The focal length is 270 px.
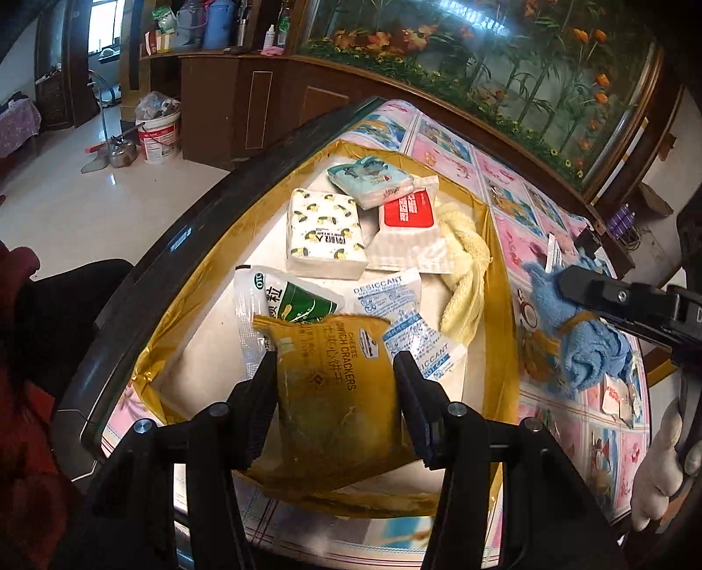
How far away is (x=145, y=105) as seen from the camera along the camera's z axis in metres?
1.074

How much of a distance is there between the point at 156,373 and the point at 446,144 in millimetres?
598

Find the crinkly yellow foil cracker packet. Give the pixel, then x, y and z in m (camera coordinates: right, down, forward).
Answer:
(334, 386), at (-0.001, 0.037, 0.096)

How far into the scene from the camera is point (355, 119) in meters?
0.404

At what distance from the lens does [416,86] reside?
1.000 meters

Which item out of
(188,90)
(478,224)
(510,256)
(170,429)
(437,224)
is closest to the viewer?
(170,429)

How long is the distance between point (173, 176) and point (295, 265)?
5.349 ft

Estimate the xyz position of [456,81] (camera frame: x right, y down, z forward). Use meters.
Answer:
(0.579, -1.007, 0.941)

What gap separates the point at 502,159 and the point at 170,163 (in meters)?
1.795

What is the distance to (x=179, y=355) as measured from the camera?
0.130m

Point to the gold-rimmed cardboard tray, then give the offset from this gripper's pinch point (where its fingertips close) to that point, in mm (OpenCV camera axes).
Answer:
[500,281], offset (133, -40, 61)

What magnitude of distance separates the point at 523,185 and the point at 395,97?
858 millimetres

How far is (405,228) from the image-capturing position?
20.0 centimetres

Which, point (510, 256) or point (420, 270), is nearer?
point (420, 270)

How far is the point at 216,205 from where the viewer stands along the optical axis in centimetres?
21.7

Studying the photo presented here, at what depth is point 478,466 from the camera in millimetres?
49

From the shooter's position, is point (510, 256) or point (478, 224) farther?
point (510, 256)

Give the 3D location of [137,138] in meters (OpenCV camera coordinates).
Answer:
(-1.358, -1.015, 1.246)

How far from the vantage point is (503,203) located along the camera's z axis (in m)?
0.395
